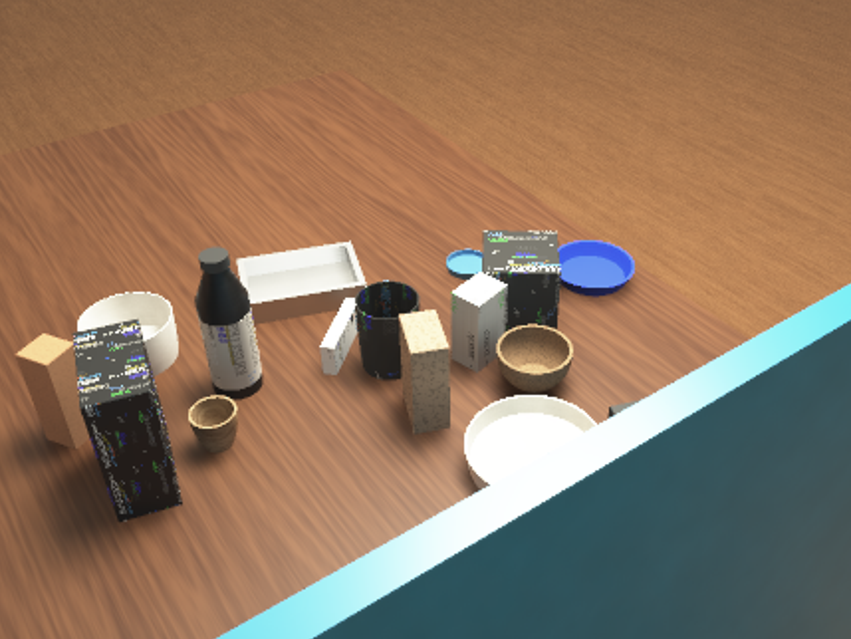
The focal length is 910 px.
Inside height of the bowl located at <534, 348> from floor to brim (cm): 4.3
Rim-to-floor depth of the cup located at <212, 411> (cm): 3.9
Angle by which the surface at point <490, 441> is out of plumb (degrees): 89
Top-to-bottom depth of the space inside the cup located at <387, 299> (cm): 8.3
